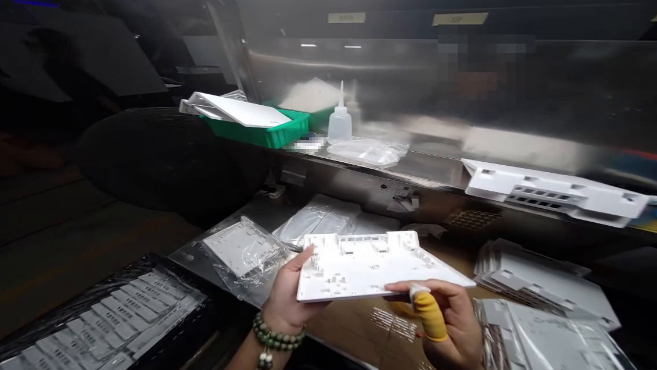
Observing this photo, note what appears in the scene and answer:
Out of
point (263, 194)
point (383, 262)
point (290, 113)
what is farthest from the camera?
point (263, 194)

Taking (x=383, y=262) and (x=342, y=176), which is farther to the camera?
(x=342, y=176)

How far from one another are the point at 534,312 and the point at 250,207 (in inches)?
39.48

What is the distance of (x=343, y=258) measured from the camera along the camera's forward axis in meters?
0.302

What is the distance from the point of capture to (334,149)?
0.468 metres

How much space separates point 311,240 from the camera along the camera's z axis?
336mm

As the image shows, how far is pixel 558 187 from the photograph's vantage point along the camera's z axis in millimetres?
272

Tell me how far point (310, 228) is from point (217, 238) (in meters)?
0.319

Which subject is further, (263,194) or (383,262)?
(263,194)

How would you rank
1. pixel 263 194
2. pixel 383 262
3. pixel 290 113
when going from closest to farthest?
pixel 383 262, pixel 290 113, pixel 263 194

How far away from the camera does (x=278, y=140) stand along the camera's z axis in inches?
19.21

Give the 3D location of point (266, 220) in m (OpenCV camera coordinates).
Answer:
(-0.302, 0.232, 0.894)

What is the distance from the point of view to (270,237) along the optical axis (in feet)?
2.008

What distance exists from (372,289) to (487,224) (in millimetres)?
567

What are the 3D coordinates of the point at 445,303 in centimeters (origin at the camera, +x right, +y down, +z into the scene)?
(12.9, 17.3, 18.3)

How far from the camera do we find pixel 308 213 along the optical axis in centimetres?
70.9

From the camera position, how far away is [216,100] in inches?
15.73

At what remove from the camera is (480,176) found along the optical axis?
305 millimetres

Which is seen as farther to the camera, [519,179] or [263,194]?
[263,194]

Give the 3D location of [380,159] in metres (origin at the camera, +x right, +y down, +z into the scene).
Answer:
(0.125, -0.080, 0.432)

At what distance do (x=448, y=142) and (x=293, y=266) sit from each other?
475mm

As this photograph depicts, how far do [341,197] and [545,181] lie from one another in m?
0.642

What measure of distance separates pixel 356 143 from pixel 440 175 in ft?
0.774
